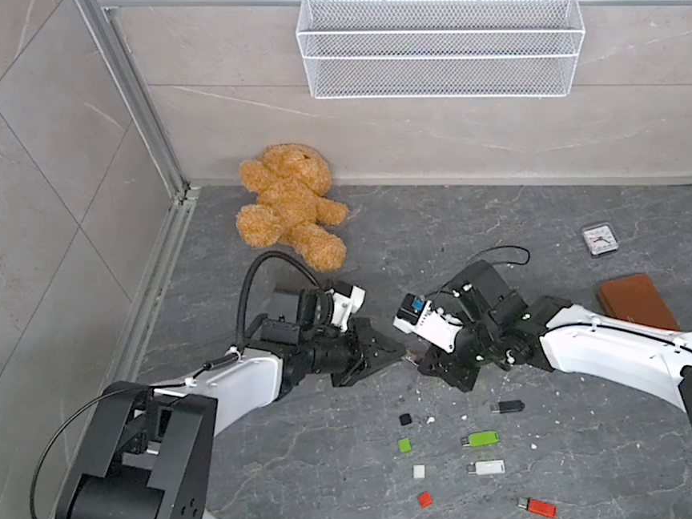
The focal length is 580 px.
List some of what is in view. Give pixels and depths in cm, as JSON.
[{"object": "brown teddy bear", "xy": [290, 183], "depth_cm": 111.3}, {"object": "red usb drive", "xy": [533, 505], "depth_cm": 82.6}, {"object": "white wire mesh basket", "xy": [344, 54], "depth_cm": 95.3}, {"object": "small square pink-white packet", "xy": [601, 239], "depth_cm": 111.2}]
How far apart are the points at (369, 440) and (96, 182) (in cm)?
62.7
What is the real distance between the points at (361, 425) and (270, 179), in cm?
48.1
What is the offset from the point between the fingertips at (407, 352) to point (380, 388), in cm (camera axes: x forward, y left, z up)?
5.9, 4.5, -6.9
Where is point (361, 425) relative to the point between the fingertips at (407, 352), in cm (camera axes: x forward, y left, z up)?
2.6, 7.2, -11.8
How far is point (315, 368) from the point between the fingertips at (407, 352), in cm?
14.6
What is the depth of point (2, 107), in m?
0.761
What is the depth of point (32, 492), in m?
0.434
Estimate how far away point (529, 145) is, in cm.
120.3
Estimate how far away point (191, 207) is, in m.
1.210
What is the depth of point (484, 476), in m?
0.850
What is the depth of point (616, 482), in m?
0.850
